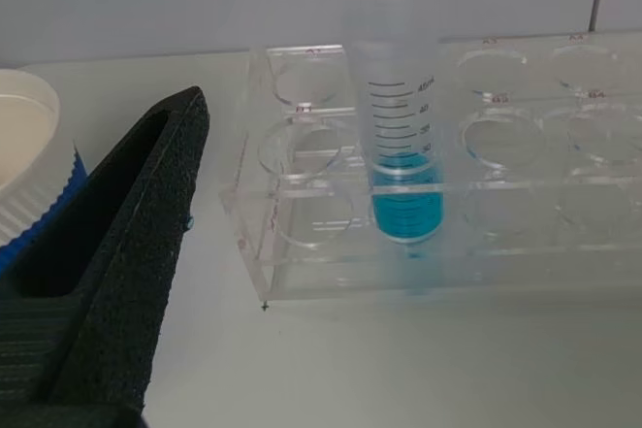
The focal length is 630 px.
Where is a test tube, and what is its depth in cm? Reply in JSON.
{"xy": [385, 127], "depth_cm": 20.1}
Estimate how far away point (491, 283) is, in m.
0.272
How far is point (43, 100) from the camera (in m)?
0.226
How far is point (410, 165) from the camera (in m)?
0.213
